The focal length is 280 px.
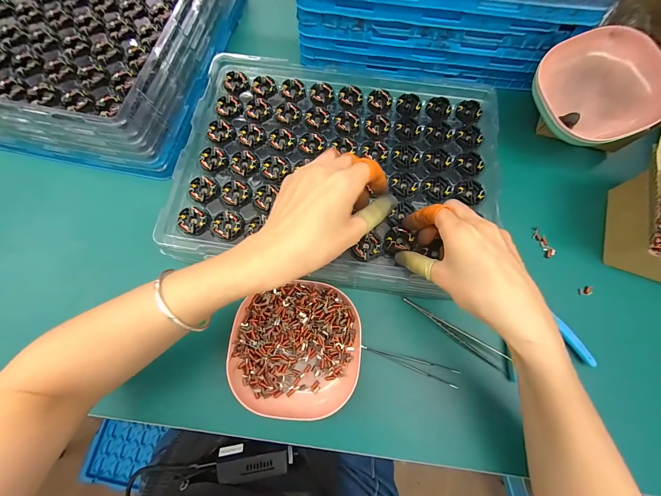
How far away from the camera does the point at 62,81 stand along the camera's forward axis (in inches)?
13.03

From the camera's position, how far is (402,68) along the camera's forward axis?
432 mm

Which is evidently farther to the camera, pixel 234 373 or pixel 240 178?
pixel 240 178

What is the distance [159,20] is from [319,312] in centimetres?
41.5

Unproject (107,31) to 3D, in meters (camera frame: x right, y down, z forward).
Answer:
(-0.276, -0.268, 0.352)

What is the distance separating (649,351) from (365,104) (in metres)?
0.710

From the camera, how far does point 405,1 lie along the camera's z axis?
348 mm

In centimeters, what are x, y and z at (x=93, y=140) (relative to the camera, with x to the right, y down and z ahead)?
(-27.5, -12.5, 33.0)

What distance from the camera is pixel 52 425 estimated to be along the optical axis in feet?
0.657

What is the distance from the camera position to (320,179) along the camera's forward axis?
212 mm

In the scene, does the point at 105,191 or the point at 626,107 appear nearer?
the point at 626,107

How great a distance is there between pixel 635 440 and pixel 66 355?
3.100 ft

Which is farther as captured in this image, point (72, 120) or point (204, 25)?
point (204, 25)

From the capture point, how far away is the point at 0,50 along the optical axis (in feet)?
1.119

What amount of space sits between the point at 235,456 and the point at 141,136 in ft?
1.222

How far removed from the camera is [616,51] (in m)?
0.349

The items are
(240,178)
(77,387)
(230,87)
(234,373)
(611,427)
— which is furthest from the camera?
(611,427)

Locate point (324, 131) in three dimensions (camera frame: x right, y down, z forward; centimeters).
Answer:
(-0.8, -14.6, 35.7)

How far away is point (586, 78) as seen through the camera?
360 millimetres

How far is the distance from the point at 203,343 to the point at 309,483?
21.8 cm

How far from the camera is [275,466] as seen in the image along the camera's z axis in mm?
318

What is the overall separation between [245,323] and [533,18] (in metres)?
0.501

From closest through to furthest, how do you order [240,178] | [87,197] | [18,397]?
[18,397] → [240,178] → [87,197]
